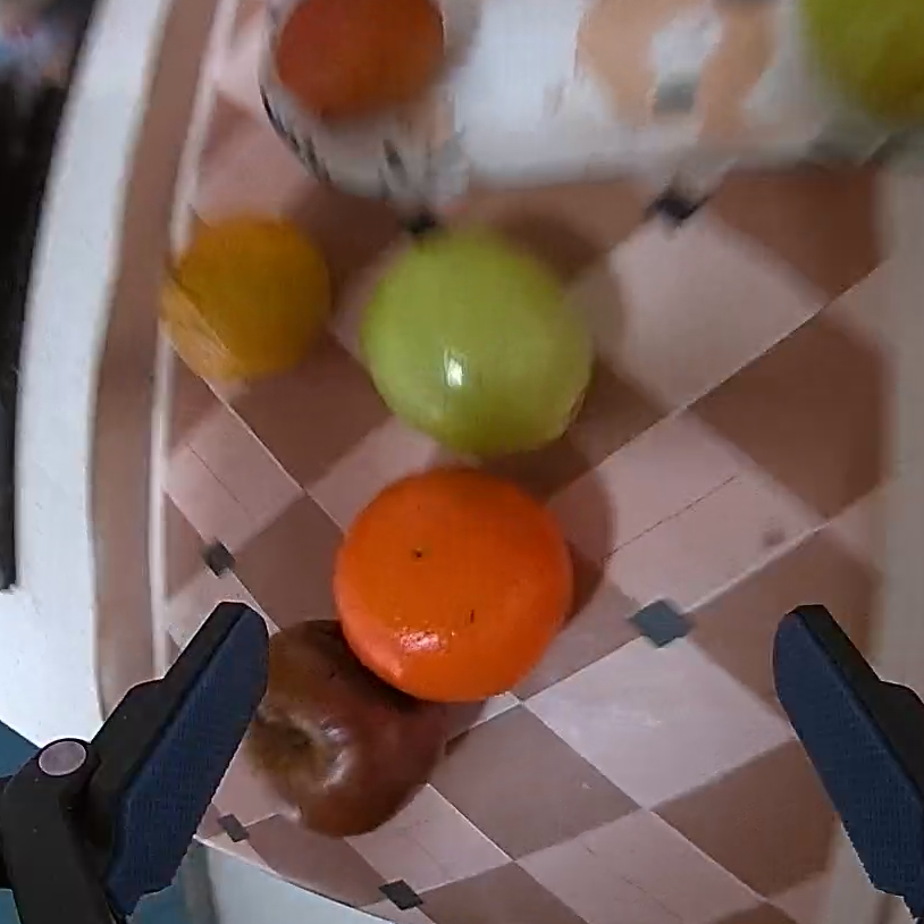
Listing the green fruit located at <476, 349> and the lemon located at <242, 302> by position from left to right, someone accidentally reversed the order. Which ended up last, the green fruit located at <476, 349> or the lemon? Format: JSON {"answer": "the lemon"}
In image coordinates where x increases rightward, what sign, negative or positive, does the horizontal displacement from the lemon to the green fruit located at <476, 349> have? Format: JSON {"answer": "positive"}
